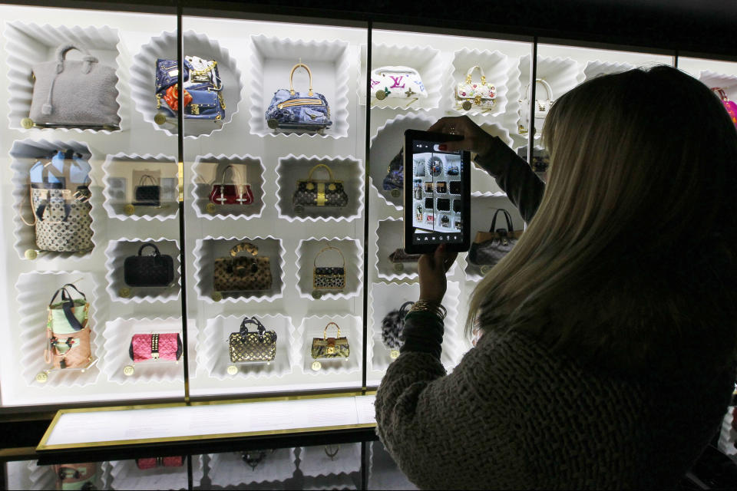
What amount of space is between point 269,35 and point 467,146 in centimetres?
148

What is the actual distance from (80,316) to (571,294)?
254cm

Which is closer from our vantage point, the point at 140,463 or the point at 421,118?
the point at 140,463

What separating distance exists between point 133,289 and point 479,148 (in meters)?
2.05

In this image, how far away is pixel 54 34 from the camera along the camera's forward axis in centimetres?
229

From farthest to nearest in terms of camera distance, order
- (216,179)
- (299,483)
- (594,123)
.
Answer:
(216,179) > (299,483) > (594,123)

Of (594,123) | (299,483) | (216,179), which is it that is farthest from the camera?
(216,179)

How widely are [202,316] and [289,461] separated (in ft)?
3.20

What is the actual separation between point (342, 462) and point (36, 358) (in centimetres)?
176

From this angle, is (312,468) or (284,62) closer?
(312,468)

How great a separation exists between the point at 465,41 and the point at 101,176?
2173 mm

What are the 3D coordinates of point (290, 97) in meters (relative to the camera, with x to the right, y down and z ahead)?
(-0.44, -0.83, 2.42)

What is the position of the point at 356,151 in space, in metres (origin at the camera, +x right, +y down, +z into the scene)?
(-0.07, -0.56, 2.58)

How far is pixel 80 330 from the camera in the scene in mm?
2350

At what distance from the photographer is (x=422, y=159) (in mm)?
1434

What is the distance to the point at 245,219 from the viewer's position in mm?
2617

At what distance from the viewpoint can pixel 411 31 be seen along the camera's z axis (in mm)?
2299

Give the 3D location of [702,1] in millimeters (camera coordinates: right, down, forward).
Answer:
(1936, -1412, 2496)

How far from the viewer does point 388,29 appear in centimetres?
228

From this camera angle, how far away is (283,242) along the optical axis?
104 inches

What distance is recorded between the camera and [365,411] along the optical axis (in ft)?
7.76

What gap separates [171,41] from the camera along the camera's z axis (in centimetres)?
237
